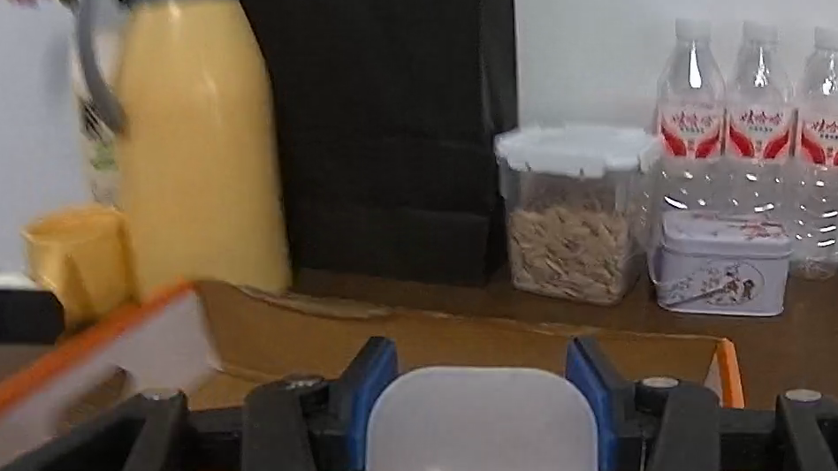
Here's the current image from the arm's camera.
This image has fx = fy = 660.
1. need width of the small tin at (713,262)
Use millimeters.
Somewhere near 77 millimeters.
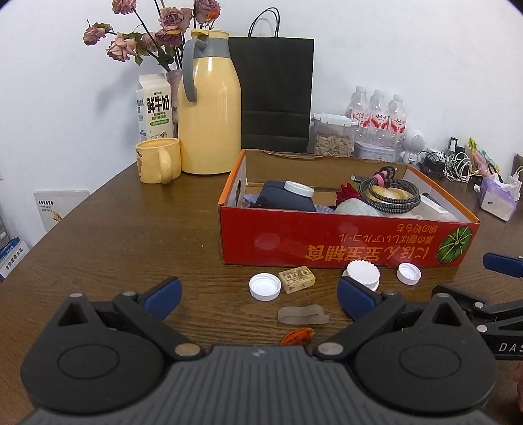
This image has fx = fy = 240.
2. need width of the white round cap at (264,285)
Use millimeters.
Somewhere near 30 millimeters.
